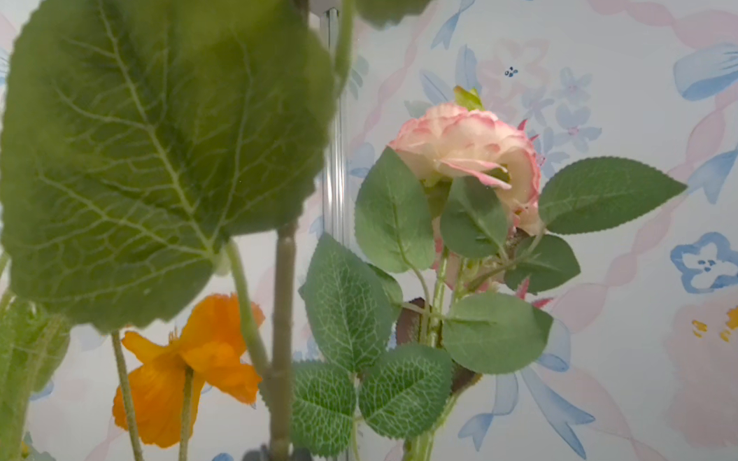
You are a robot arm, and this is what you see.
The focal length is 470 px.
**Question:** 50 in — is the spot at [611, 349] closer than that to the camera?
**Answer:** Yes

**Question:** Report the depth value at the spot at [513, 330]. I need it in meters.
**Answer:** It's 0.202 m away.

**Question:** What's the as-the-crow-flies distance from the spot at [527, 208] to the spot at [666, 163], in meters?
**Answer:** They're about 0.464 m apart.

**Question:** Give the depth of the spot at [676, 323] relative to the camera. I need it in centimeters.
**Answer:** Close to 59.8 cm.

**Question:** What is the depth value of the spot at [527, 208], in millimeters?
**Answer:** The depth is 230 mm.

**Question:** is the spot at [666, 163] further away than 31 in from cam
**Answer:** No

